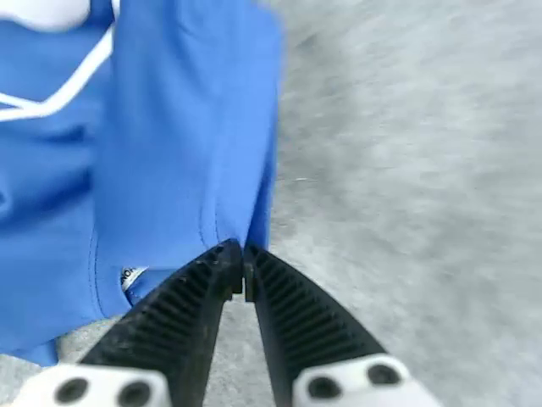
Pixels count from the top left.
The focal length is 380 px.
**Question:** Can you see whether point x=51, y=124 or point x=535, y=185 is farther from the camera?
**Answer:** Point x=535, y=185.

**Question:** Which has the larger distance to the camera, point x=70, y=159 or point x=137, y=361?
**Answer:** Point x=70, y=159.

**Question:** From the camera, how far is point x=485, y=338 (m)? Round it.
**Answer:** 0.26 m.

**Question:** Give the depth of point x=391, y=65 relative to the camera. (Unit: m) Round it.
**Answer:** 0.19 m.

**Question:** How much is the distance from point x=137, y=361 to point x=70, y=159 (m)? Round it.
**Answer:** 0.14 m.

